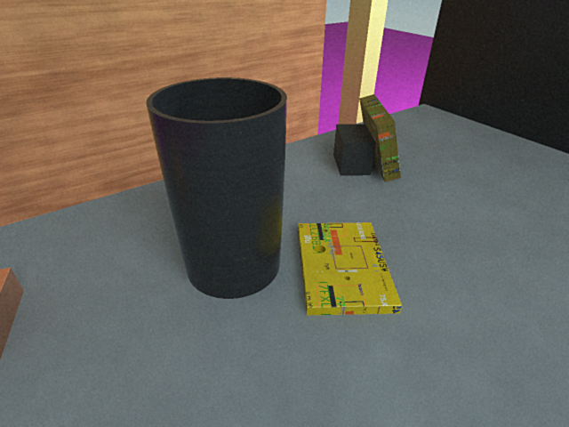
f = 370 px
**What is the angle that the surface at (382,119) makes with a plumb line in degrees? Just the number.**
75

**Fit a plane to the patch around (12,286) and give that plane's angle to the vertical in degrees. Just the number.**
0

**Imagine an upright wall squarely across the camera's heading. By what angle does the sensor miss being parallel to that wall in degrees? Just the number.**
35

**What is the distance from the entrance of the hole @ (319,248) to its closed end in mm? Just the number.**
7

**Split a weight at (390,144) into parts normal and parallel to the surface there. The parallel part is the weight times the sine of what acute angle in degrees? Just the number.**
90

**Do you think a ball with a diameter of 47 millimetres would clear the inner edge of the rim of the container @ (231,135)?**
Yes

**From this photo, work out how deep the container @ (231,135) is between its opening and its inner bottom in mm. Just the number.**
149

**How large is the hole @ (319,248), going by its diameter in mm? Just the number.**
11

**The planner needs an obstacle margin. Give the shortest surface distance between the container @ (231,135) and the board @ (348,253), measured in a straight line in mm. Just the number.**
19

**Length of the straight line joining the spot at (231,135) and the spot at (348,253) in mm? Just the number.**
172

